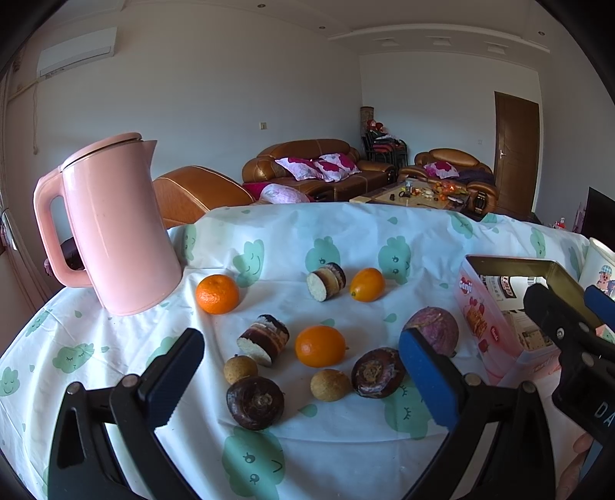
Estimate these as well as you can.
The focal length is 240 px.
Operator: Next: pixel [208, 142] or pixel [152, 277], which is closer to the camera?
Robot: Pixel [152, 277]
Operator: how far apart pixel [456, 167] and pixel [152, 277]
(in cm)
Robot: ~399.8 cm
Operator: Less than 50 cm from the camera: is that where pixel [334, 277] is? Reply YES or NO.
Robot: YES
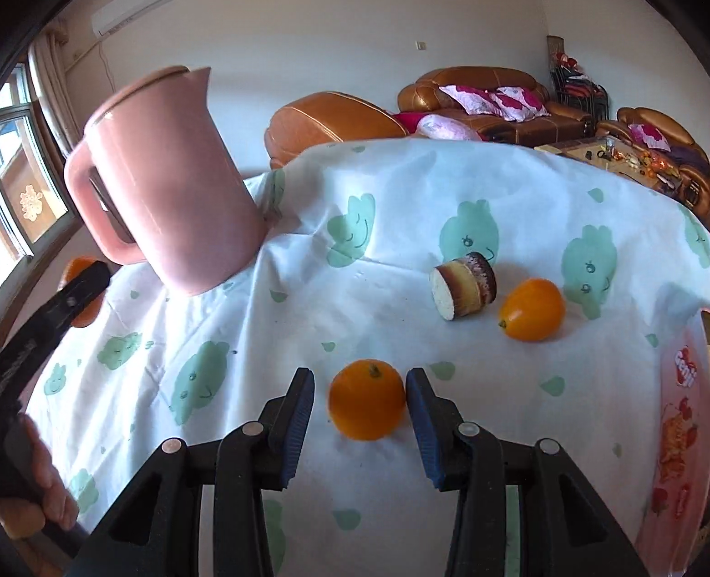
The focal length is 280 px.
Operator: Next: pixel [349, 447] or pixel [354, 80], which is closer to the camera?
Robot: Pixel [349, 447]
Operator: how far apart pixel [342, 260] and pixel [410, 185]
(in cm)
Robot: ~8.1 cm
Operator: Less than 5.3 cm from the camera: is that where pixel [495, 407] is? Reply YES or NO.
Robot: NO
